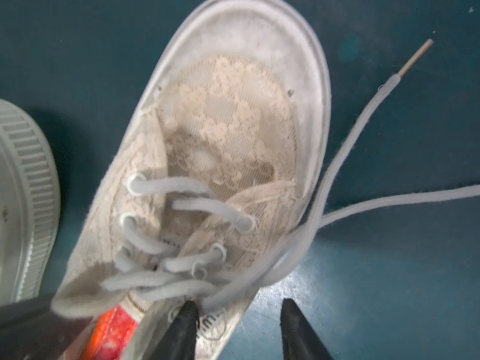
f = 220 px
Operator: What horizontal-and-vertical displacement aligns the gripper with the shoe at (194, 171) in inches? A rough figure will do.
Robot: Left 1 inch, up 2 inches.
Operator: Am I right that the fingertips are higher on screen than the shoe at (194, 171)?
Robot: No.
